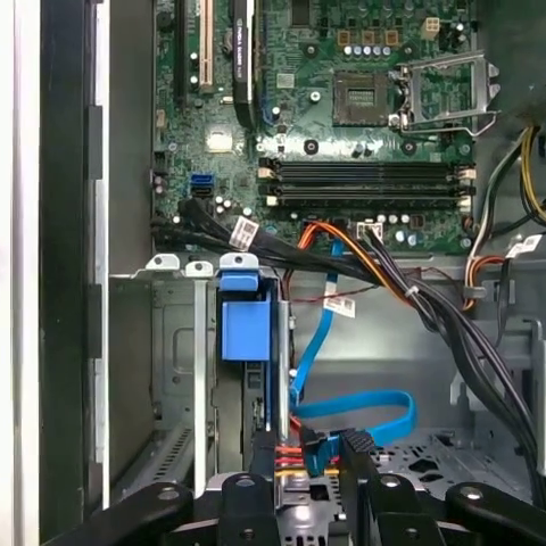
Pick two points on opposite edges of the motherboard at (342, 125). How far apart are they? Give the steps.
True size ≈ 23.5 cm
Endpoints: (155, 124), (467, 127)
Apparent size = √((467 - 155)² + (127 - 124)²) = 312 px
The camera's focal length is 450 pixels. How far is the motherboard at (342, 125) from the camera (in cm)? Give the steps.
Distance from the camera = focal length · true size / apparent size = 450 · 23.5 / 312 = 33.9 cm
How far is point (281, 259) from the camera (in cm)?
28.3
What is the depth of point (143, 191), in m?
0.313
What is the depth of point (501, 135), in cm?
35.4
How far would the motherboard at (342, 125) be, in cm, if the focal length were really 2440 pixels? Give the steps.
Distance from the camera = focal length · true size / apparent size = 2440 · 23.5 / 312 = 183.8 cm
